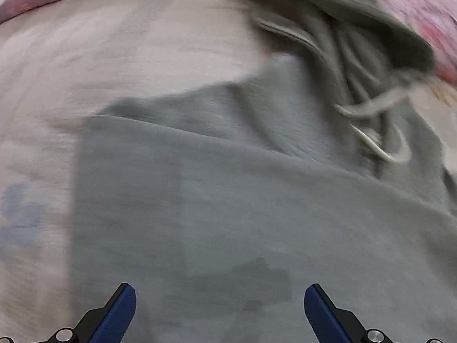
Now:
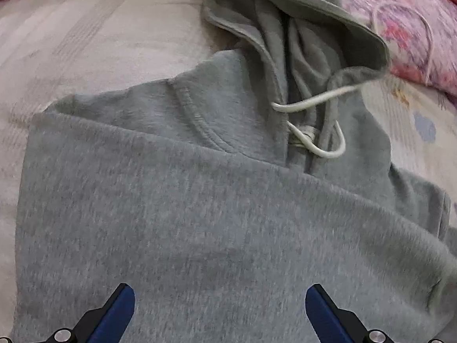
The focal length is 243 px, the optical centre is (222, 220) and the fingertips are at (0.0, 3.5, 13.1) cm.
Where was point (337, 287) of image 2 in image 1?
[403, 290]
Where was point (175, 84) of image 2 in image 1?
[240, 87]
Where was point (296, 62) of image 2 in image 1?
[350, 64]
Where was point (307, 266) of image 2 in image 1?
[378, 271]
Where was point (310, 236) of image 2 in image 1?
[380, 241]
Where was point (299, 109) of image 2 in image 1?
[363, 112]
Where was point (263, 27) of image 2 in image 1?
[313, 30]
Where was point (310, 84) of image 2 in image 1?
[365, 87]
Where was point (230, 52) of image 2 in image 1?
[287, 55]
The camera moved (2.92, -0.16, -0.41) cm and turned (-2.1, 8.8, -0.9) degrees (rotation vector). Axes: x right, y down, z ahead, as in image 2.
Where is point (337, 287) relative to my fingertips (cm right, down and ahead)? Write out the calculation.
In image 1: (403, 290)
Lens distortion: too large to triangulate
Estimated depth ≈ 17.8 cm
Right of the camera ≈ 9.4 cm
Down from the camera ≈ 5.4 cm
Offset = (right, down, depth) − fingertips = (9.4, 5.4, 17.8) − (0.0, 3.5, 13.1) = (9.4, 1.9, 4.7) cm
Would closing now pinch that exact spot? no
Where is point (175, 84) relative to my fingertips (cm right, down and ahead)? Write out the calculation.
In image 1: (240, 87)
Lens distortion: too large to triangulate
Estimated depth ≈ 19.3 cm
Right of the camera ≈ -4.3 cm
Down from the camera ≈ -12.4 cm
Offset = (right, down, depth) − fingertips = (-4.3, -12.4, 19.3) − (0.0, 3.5, 13.1) = (-4.3, -15.9, 6.2) cm
Would closing now pinch that exact spot? no
